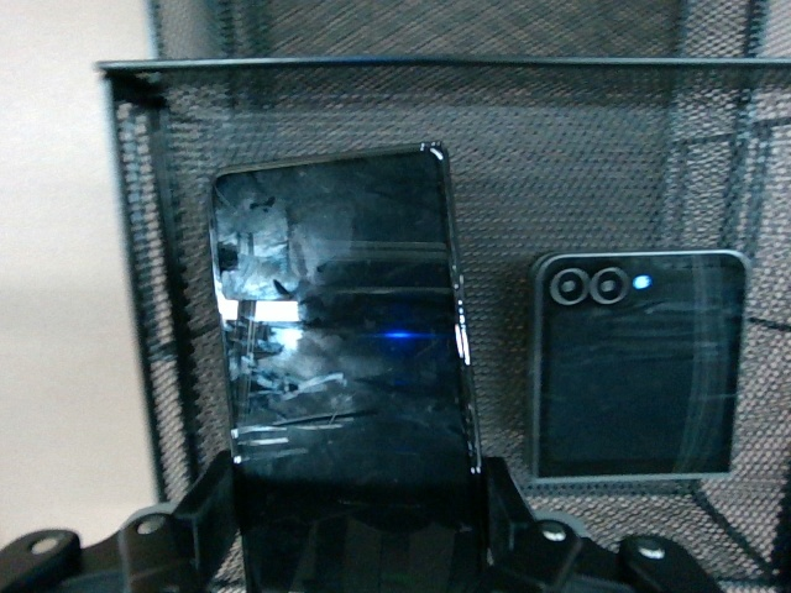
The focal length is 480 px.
> Looking at this photo, what's the depth of the long slim black slab? Use a full sentence.
From where the picture was taken, the long slim black slab is about 13.7 centimeters away.
> need width of the squarish black flip phone
Use a full sentence.
A gripper closing on the squarish black flip phone needs an opening of about 7.0 centimeters.
